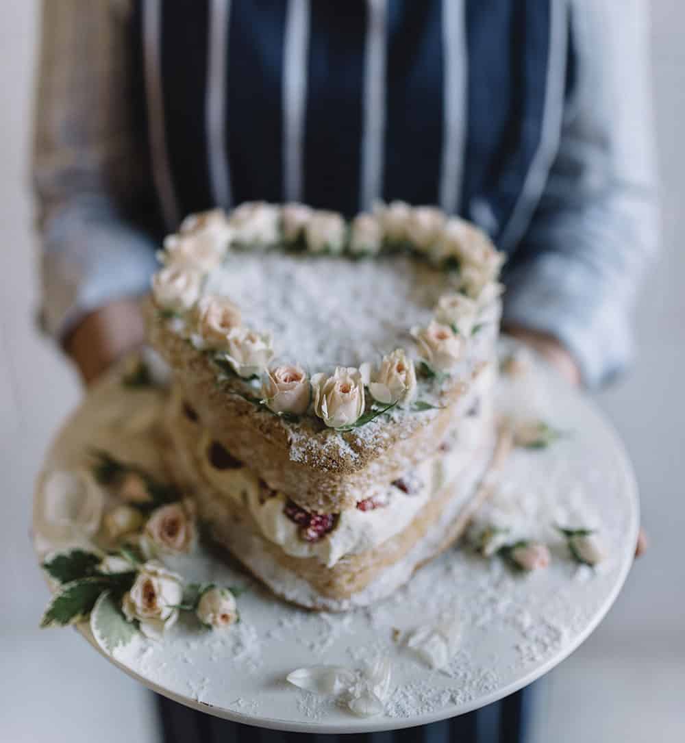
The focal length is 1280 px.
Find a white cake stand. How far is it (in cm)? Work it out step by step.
Location: (453, 585)
Edges: (56, 638), (631, 553)
Size in pixels = √((631 - 56)² + (638 - 553)²) = 581 px
Actual size ≈ 27.4 cm
Depth = focal length · actual size / size in pixels = 1280 · 27.4 / 581 = 60.4 cm
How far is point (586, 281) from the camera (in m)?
0.789
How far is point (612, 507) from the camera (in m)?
0.651
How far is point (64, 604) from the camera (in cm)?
59.0
